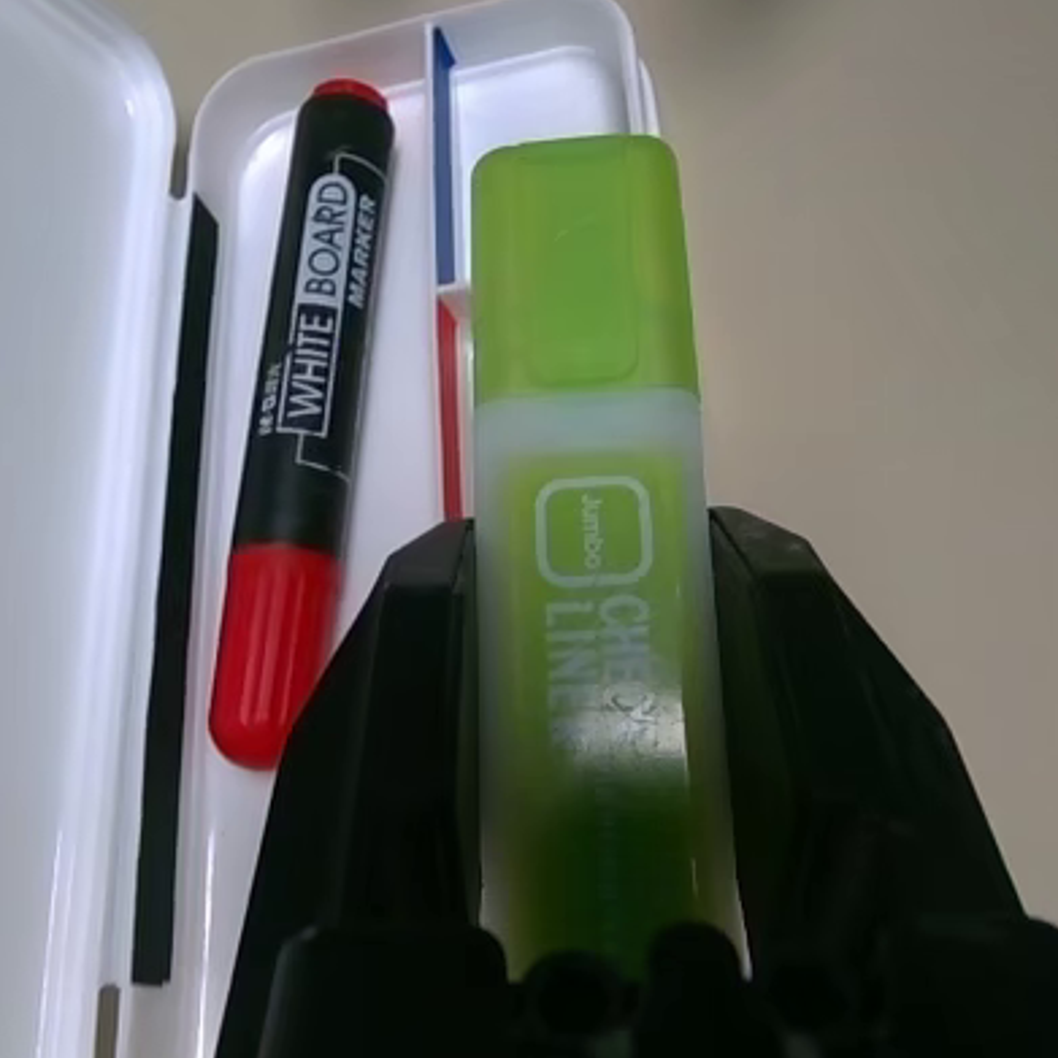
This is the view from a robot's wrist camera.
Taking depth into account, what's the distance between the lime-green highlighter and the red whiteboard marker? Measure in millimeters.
approx. 79 millimeters
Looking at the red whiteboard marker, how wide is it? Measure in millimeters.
approx. 17 millimeters
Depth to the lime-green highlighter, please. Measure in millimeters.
approx. 106 millimeters
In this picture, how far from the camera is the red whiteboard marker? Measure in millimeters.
approx. 172 millimeters
